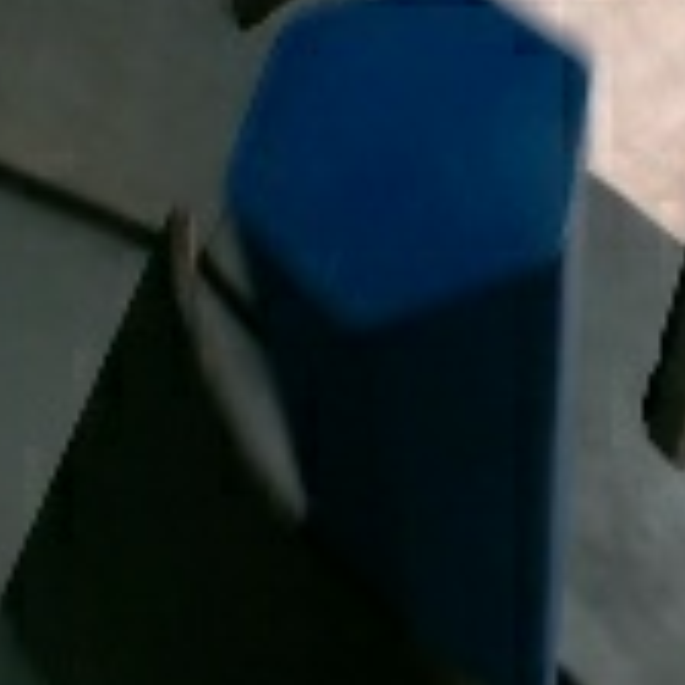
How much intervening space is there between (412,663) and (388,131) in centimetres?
6.5

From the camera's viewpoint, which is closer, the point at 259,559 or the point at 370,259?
the point at 370,259

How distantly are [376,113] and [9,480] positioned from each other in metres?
0.157

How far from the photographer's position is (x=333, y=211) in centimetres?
12.0

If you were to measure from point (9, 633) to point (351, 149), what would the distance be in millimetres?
125

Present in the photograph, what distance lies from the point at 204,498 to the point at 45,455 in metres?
0.103

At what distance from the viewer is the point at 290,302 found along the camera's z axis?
0.122 meters

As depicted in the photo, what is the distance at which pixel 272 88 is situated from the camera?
0.434ft

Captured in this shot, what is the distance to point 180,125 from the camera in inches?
19.61

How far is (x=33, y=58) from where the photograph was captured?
426mm

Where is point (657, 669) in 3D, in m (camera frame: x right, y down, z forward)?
(0.123, 0.095, 0.364)

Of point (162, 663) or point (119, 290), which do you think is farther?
point (119, 290)

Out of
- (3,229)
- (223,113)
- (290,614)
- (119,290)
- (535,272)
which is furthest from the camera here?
(223,113)

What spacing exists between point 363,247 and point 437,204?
0.033ft

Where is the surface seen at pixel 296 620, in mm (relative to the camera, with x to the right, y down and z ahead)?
(-8, 36, 166)

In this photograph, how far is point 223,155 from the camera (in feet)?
1.717

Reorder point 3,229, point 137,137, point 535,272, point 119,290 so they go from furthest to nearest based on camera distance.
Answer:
point 137,137, point 119,290, point 3,229, point 535,272

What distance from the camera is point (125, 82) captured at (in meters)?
0.470

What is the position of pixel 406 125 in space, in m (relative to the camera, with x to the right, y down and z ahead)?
(0.009, -0.021, 0.125)

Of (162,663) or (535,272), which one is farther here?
(162,663)

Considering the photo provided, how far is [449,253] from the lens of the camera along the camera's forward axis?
0.115m

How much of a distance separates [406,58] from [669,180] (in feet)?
1.692

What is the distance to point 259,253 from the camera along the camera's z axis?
123 millimetres
